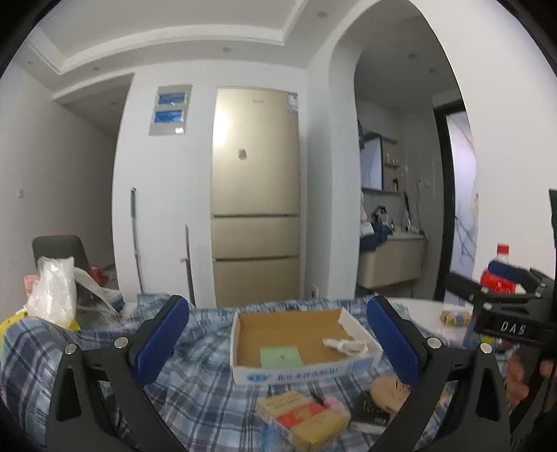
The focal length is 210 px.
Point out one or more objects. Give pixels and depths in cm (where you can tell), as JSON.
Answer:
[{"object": "small pink plush", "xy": [336, 405], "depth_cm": 19.2}, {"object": "round tan disc", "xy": [386, 391], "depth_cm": 19.1}, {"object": "coiled white cable", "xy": [345, 345]}, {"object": "shallow cardboard box", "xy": [244, 327], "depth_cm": 43.0}, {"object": "blue plaid cloth", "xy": [202, 351], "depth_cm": 32.9}, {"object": "fridge", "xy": [256, 195], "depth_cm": 120.4}]

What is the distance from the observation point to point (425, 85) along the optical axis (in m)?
1.346

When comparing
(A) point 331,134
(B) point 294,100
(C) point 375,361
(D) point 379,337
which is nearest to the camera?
(D) point 379,337

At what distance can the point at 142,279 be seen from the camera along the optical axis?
1.530 m

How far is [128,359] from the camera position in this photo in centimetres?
5.2

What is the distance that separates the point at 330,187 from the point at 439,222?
125.9 centimetres

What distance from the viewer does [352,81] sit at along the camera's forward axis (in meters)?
1.339

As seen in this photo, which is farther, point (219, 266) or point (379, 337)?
point (219, 266)

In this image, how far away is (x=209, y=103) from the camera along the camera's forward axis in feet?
4.985

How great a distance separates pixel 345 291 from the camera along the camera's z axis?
1.520m

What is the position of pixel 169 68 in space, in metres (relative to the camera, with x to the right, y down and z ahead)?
(-1.024, -1.567, 1.358)

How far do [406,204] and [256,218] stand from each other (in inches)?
70.46

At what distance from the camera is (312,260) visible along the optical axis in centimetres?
173.3

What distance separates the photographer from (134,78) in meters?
1.273

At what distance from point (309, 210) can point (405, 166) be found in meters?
1.340

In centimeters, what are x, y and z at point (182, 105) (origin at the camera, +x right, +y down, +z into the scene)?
(-82.2, -110.4, 145.9)

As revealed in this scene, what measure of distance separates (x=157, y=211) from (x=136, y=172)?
390mm

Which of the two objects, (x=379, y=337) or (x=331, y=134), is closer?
(x=379, y=337)
